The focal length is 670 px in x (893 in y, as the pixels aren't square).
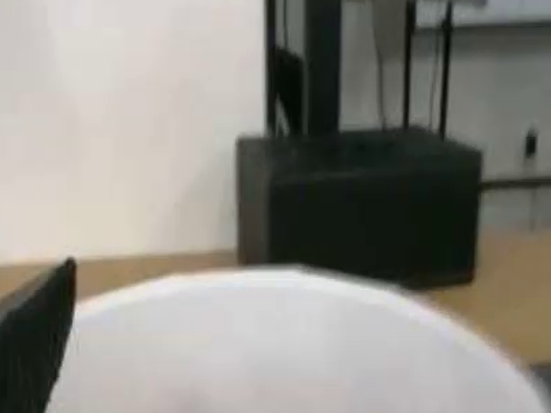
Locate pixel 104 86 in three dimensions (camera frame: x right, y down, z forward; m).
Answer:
(-0.168, -0.087, 0.664)

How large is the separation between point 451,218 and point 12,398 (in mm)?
529

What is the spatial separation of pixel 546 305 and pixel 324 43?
0.36 metres

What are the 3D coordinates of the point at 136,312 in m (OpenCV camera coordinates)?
(-0.071, 0.041, 0.338)

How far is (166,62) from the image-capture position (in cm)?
66.8

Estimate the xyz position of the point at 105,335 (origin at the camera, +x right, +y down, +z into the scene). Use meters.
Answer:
(-0.085, 0.048, 0.328)

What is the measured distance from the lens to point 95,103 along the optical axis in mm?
665

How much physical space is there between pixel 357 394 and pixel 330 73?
52.5 centimetres

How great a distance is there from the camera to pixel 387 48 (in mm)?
2933

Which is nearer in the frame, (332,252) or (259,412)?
(259,412)

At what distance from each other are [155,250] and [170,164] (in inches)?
2.77

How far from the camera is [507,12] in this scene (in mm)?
2793

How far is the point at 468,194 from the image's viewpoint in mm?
596

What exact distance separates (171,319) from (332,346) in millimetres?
85

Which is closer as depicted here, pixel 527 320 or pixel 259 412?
pixel 259 412

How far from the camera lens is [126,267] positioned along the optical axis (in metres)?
0.67

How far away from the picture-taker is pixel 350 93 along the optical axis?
9.723 ft

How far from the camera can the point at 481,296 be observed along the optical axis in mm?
602

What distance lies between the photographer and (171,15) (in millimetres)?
663

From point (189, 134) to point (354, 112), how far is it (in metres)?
2.35
